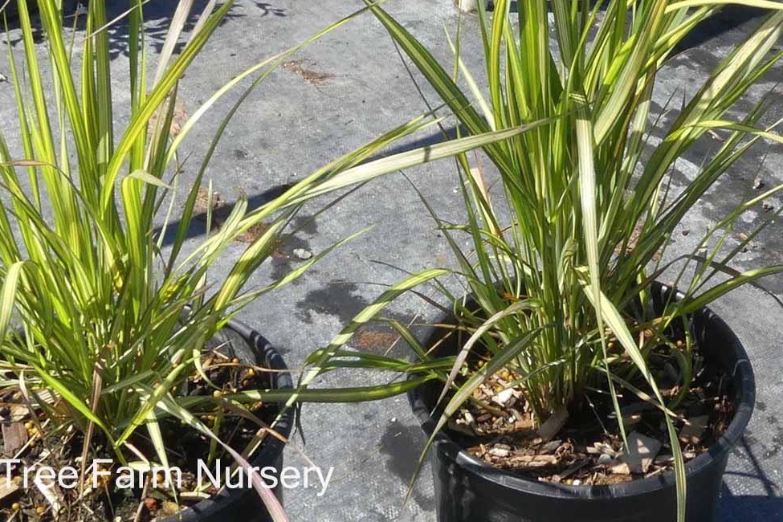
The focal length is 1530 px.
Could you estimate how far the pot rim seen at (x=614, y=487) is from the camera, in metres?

around 1.195 m

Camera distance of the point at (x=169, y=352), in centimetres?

around 122.8 cm

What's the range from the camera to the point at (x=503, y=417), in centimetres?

around 132.6 cm

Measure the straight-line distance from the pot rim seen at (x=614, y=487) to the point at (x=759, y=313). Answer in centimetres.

around 59.9 cm

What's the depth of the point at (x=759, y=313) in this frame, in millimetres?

around 1722 mm

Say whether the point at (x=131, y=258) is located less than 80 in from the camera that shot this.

yes

